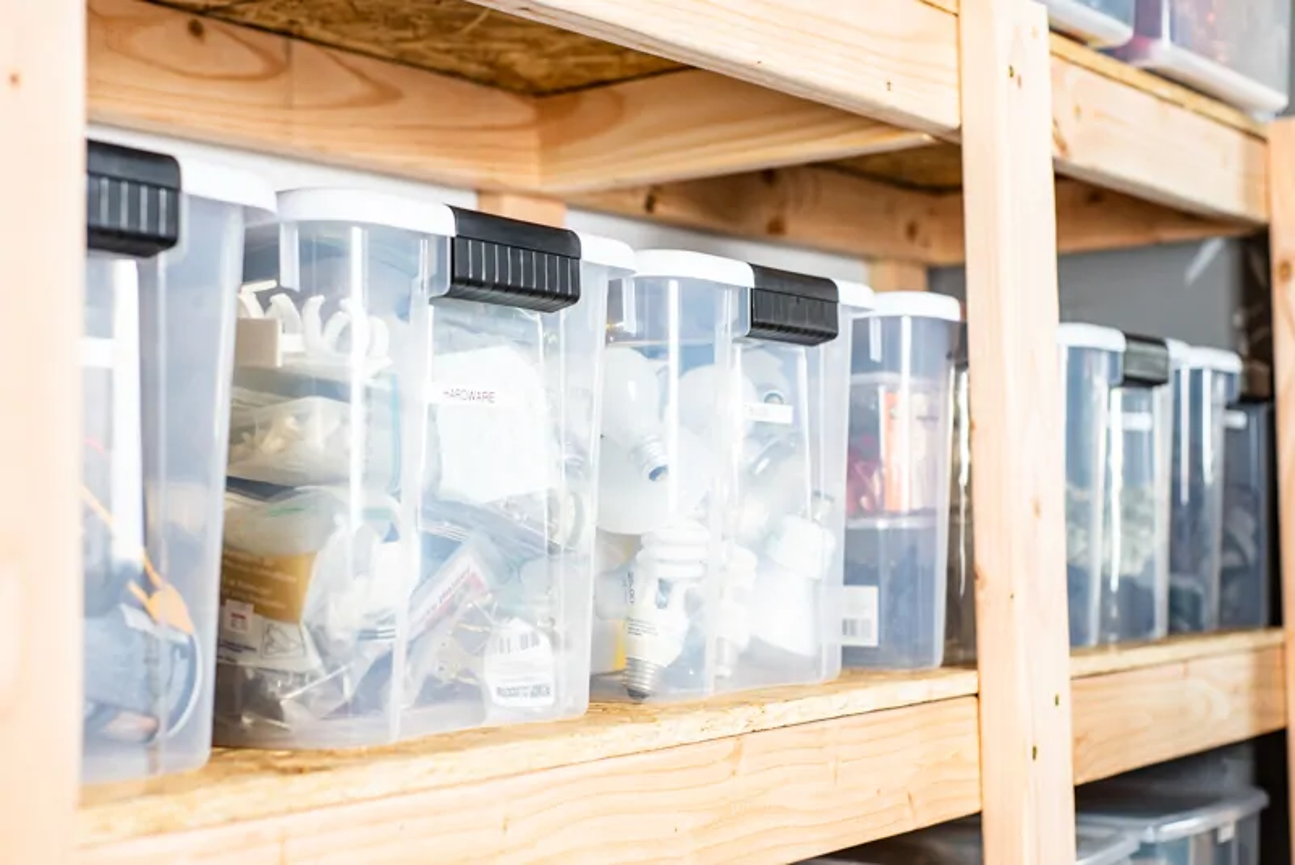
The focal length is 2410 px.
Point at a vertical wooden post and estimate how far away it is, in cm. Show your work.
Location: (523, 208)
Edges: (476, 200), (565, 214)
Size in the image = √((565 - 476)² + (214 - 200)²) = 90 px
Actual size ≈ 7.2 cm
Depth = focal length · actual size / size in the image = 2410 · 7.2 / 90 = 192.8 cm
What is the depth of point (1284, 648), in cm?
205.3
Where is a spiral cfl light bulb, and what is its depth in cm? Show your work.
Location: (661, 603)
Edges: (636, 698), (685, 522)
Size in the image = √((685 - 636)² + (698 - 522)²) = 183 px
Actual size ≈ 11.3 cm
Depth = focal length · actual size / size in the image = 2410 · 11.3 / 183 = 148.8 cm
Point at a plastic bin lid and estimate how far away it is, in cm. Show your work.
Location: (424, 217)
Edges: (279, 195), (632, 253)
Size in the image = √((632 - 279)² + (253 - 195)²) = 358 px
Actual size ≈ 19.1 cm
Depth = focal length · actual size / size in the image = 2410 · 19.1 / 358 = 128.6 cm
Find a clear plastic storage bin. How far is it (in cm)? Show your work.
Location: (154, 447)
Edges: (144, 773), (164, 156)
Size in the image = √((164 - 144)² + (773 - 156)²) = 617 px
Actual size ≈ 30.9 cm
Depth = focal length · actual size / size in the image = 2410 · 30.9 / 617 = 120.7 cm
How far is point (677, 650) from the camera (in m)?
1.49
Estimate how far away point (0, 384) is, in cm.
106.5
